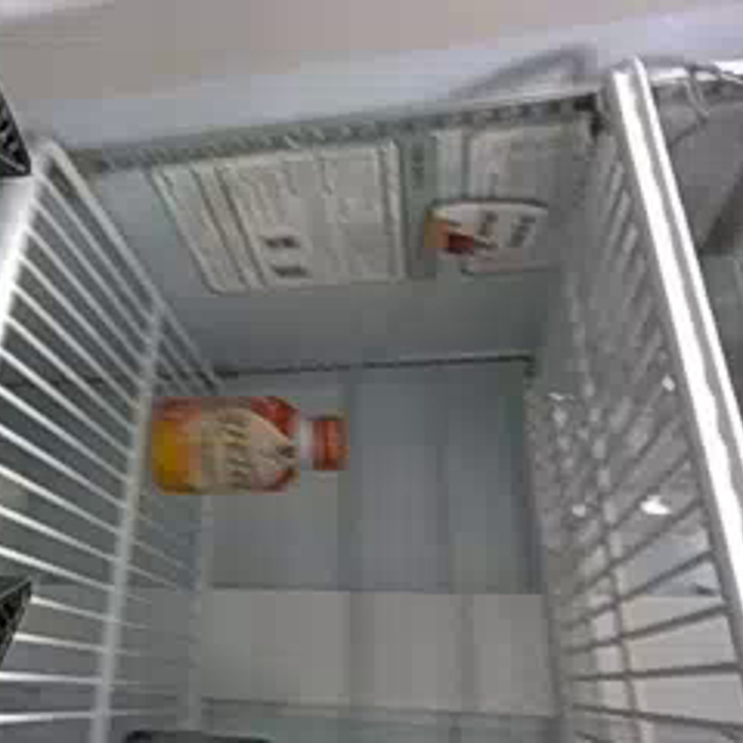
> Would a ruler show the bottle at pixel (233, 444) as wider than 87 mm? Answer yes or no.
No.
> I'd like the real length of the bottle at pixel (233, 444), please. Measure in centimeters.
12.9 cm.
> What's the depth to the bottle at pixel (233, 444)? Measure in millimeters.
437 mm.
